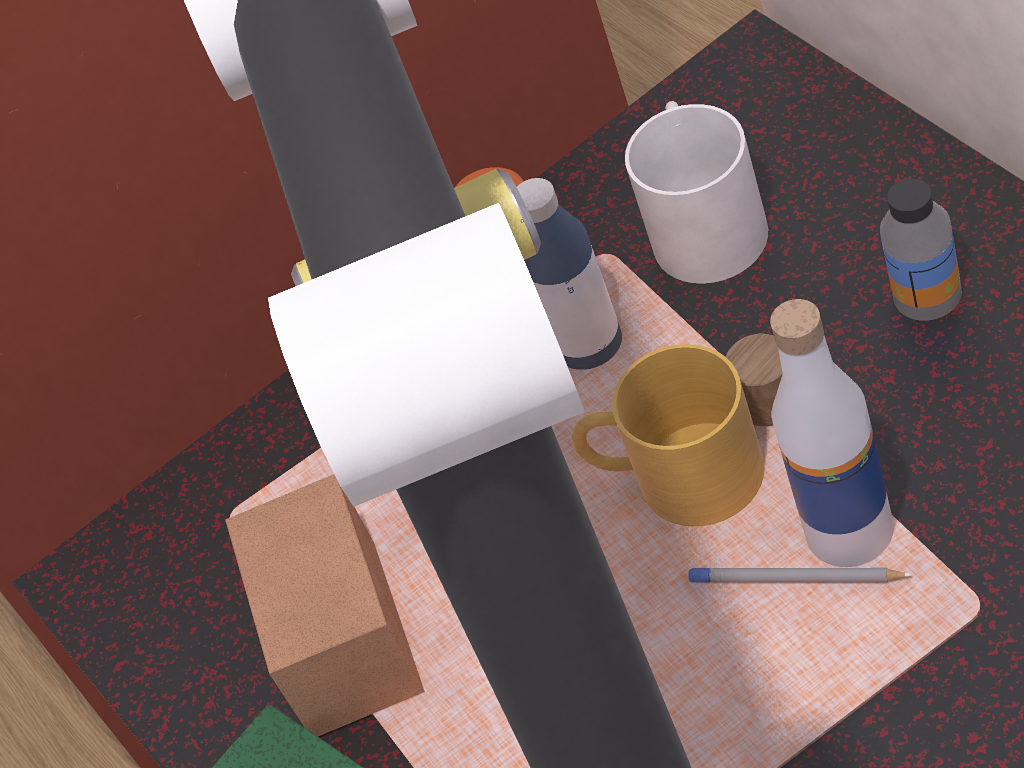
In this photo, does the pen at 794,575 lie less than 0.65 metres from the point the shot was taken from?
Nope.
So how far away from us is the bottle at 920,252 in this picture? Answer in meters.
About 1.60 metres.
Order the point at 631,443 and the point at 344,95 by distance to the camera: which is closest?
The point at 344,95.
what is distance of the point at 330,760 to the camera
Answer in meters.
About 1.53 metres.
